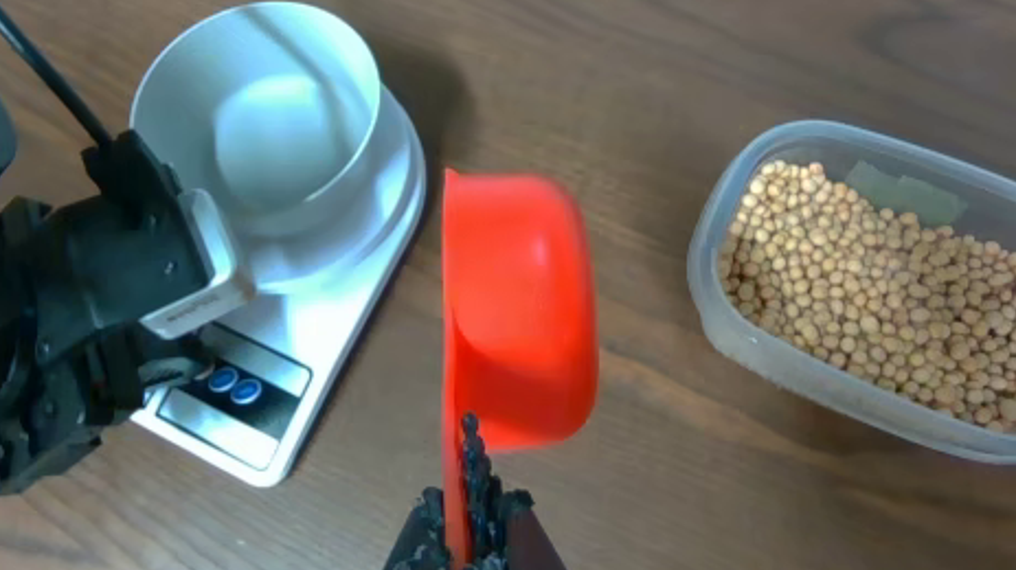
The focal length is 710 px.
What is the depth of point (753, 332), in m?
0.28
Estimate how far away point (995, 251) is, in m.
0.31
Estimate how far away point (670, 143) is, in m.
0.40
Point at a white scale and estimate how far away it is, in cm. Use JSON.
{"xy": [235, 417], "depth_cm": 35.1}
